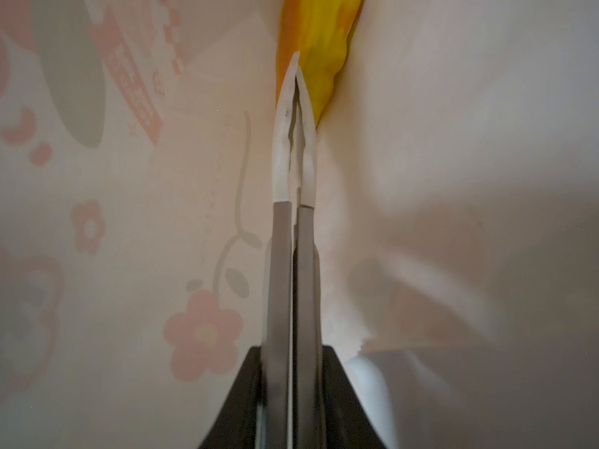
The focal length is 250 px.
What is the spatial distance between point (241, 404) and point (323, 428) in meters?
0.021

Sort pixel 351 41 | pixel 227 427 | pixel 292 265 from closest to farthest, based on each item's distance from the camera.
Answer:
pixel 227 427, pixel 292 265, pixel 351 41

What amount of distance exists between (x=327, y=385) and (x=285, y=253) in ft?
0.131

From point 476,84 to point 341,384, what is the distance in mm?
99

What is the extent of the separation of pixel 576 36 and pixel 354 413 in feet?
0.336

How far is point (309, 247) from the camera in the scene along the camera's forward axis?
0.095 m

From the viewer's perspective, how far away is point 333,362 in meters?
0.079

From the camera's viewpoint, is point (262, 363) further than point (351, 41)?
No

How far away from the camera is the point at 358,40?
0.163 m

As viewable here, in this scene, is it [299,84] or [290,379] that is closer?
[290,379]

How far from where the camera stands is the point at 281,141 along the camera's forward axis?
0.108m

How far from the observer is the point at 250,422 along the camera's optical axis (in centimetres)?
6.4

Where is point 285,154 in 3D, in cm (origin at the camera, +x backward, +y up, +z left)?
(-10.6, 2.8, 0.6)

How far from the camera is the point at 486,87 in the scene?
3.30 inches

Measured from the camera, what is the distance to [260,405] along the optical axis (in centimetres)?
7.6

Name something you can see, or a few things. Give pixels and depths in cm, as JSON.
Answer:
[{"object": "glossy yellow fake bread", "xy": [322, 47], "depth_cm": 15.8}]

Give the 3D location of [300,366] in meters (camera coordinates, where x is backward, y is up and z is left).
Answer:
(-0.077, -0.040, 0.000)

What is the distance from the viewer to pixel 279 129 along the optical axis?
109 millimetres
